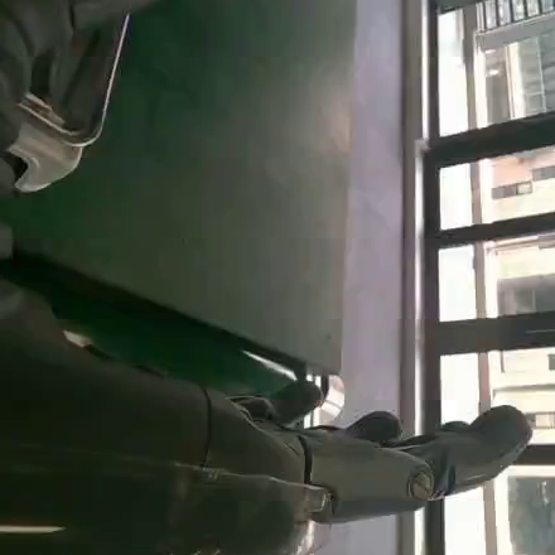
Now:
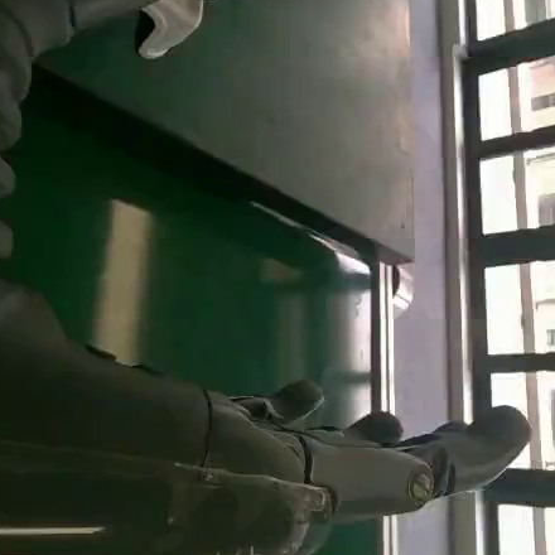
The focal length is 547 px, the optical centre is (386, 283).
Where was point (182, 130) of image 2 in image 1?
[77, 264]
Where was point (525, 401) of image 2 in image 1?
[485, 491]
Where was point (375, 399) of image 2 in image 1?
hidden
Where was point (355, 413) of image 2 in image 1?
hidden
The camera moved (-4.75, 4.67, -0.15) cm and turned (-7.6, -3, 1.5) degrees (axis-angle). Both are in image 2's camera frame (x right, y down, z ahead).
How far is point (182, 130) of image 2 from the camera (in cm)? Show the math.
In image 1: (77, 264)
Lens distortion: small
Without the rotation = (77, 264) rotated by (7.6, 3, -1.5) degrees = (109, 200)
Shift in x = 109 − 182 = -73 px
Pixels from centre = 109 − 386 = -277 px
Depth = (focal length × move right − pixels from centre × move ahead) ÷ shift = (547 × (-4.75) − (-277) × (-0.15)) ÷ (-73) = (-2598.25 − 41.55) ÷ (-73) = -2639.8 ÷ (-73) = 36.2 cm
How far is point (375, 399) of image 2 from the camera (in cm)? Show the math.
In image 1: hidden, so can't triangulate
Depth by eye ≈ 61.6 cm
